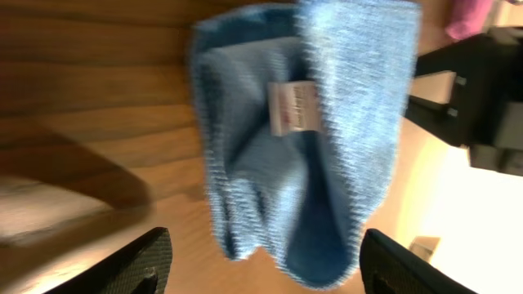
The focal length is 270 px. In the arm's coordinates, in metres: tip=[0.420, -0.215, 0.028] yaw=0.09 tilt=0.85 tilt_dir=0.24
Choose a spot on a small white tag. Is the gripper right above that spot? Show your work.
Small white tag: pixel (292, 96)
Where the gripper would land: (234, 225)
Gap right in the image ≈ 0.023 m
Gap up in the image ≈ 0.049 m
Image right, in the arm's axes = (cos(yaw), sin(yaw)) = (cos(0.09), sin(0.09)) = (0.996, 0.090)
Image up, in the arm's axes = (-sin(yaw), cos(yaw)) = (-0.090, 0.996)
Move = gap right × image right + gap up × image up = 0.023 × (0.996, 0.090) + 0.049 × (-0.090, 0.996) = (0.018, 0.051) m
Target = tip + move = (0.420, -0.215) + (0.018, 0.051) = (0.438, -0.164) m
Distance to move = √(0.018² + 0.051²) = 0.054 m
Lined up (within 0.02 m)? 0.054 ≥ 0.02, so no
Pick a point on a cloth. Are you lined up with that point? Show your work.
Cloth: pixel (297, 184)
Where the gripper would land: (234, 225)
Gap right in the image ≈ 0.020 m
Gap up in the image ≈ 0.016 m
Image right, in the arm's axes = (cos(yaw), sin(yaw)) = (cos(0.09), sin(0.09)) = (0.996, 0.090)
Image up, in the arm's axes = (-sin(yaw), cos(yaw)) = (-0.090, 0.996)
Move = gap right × image right + gap up × image up = 0.020 × (0.996, 0.090) + 0.016 × (-0.090, 0.996) = (0.018, 0.018) m
Target = tip + move = (0.420, -0.215) + (0.018, 0.018) = (0.438, -0.197) m
Distance to move = √(0.018² + 0.018²) = 0.025 m
Lined up (within 0.02 m)? 0.025 ≥ 0.02, so no
